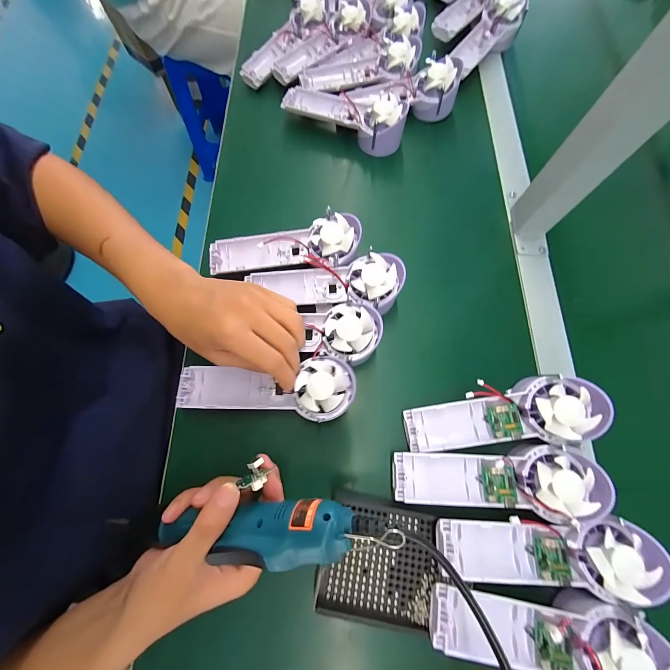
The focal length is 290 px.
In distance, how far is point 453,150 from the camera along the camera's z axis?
1.440ft

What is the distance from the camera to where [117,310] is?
0.393 meters

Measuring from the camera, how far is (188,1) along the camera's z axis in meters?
0.754

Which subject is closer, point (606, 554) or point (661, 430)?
point (606, 554)

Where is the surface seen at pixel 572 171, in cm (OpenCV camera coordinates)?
(24.6, -17.0, 30.3)

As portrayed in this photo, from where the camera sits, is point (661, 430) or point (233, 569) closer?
point (233, 569)

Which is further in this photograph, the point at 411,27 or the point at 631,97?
the point at 411,27

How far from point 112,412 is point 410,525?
13.14 inches

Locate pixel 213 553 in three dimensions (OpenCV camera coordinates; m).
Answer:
(-0.086, 0.154, 0.206)

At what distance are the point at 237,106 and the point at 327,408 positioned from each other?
0.522 meters

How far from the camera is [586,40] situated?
39.38 inches

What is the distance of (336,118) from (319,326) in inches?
12.04

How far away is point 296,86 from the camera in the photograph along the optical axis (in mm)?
420

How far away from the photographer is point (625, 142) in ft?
0.871

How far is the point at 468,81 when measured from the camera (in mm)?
443

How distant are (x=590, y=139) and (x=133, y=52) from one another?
1701 mm

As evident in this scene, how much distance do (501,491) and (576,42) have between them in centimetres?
157.0

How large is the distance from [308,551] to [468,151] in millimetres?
526

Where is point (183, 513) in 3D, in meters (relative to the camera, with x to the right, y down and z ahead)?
(-0.124, 0.146, 0.239)

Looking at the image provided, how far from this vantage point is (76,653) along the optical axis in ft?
0.693

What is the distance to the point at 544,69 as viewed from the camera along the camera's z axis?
45.71 inches

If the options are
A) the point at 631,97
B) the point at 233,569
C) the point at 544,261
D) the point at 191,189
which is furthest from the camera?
the point at 191,189

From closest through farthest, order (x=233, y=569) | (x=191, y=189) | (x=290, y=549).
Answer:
(x=290, y=549), (x=233, y=569), (x=191, y=189)
